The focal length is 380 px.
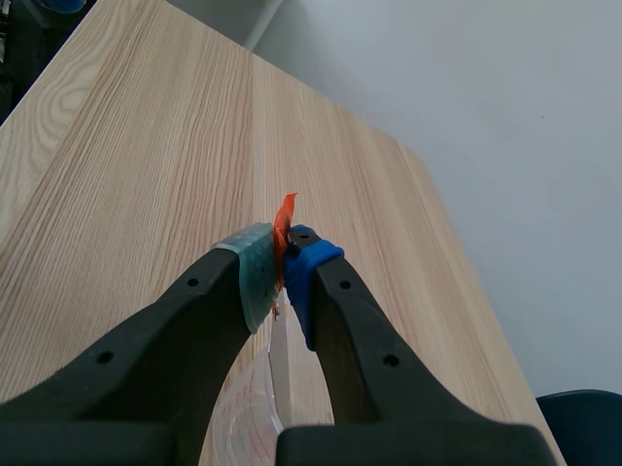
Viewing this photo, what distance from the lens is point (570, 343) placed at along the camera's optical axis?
0.939 m

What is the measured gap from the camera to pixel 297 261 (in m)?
0.108

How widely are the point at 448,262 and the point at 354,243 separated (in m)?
0.197

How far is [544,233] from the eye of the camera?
2.964ft

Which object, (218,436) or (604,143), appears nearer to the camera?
(218,436)

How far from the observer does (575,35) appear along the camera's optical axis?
2.501ft

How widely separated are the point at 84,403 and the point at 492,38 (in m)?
1.001

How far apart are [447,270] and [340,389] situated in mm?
509

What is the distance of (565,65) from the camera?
78.6cm

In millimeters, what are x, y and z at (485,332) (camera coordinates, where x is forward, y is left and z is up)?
(506, -225, -136)

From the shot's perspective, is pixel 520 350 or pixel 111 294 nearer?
pixel 111 294

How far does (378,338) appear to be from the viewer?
7.1cm

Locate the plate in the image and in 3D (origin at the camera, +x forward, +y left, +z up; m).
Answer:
(277, 361), at (0.288, 0.030, -0.099)

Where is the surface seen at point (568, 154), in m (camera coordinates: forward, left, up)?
(0.832, -0.555, 0.169)

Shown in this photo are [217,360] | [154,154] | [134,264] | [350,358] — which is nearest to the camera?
[350,358]

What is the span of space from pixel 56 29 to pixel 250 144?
0.626 m

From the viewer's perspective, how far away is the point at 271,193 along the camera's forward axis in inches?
16.31

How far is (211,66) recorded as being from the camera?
50.9 centimetres
